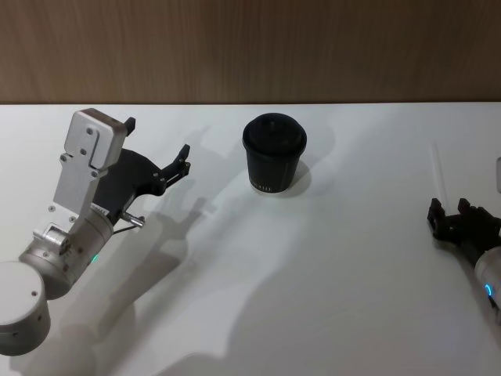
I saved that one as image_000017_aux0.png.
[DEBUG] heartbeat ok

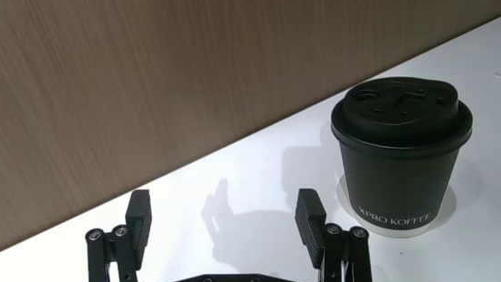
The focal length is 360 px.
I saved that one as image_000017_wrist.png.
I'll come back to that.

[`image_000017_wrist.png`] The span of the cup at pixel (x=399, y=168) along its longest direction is 0.12 meters.
